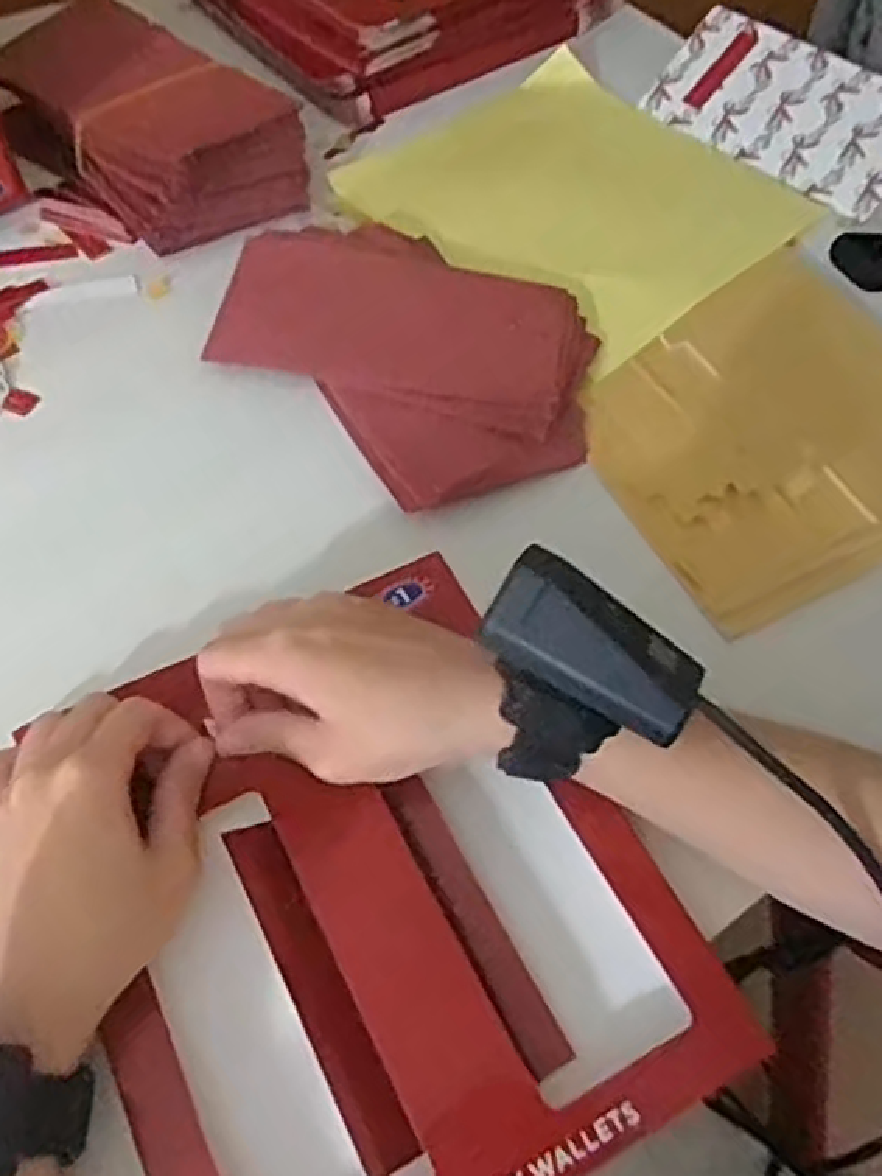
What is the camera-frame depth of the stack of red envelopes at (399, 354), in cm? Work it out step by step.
Edge pixels: (214, 323), (586, 448)
Real size parallel to the image plane ≈ 20.2 cm
Size in pixels = √((586 - 214)² + (448 - 323)²) = 392 px
Focal length ≈ 970 px
Depth = focal length · real size / size in pixels = 970 · 20.2 / 392 = 50.0 cm
